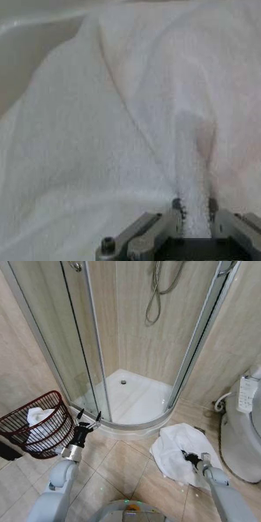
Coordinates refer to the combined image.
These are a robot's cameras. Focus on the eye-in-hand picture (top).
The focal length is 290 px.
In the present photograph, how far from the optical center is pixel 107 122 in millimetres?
270

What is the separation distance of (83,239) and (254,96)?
0.544ft

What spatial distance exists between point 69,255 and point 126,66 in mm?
148

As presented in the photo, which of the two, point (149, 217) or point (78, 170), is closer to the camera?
point (149, 217)

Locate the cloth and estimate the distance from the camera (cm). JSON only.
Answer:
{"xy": [194, 151], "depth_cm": 21.6}

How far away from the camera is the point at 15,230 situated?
0.843ft

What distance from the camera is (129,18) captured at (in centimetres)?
32.6

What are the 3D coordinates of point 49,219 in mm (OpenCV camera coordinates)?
(-63, 53, 247)

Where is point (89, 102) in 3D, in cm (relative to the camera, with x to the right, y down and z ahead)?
(-3.6, -2.0, 28.0)

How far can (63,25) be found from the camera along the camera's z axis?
349 mm

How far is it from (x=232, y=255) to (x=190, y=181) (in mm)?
64

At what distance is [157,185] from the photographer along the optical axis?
0.762 feet

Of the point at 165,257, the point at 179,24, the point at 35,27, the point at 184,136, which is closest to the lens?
the point at 165,257

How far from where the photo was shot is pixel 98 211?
237 mm

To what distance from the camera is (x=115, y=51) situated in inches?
12.46

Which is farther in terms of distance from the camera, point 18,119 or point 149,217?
point 18,119

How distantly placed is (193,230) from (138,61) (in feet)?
0.510

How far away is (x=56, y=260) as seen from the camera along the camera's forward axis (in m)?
0.223
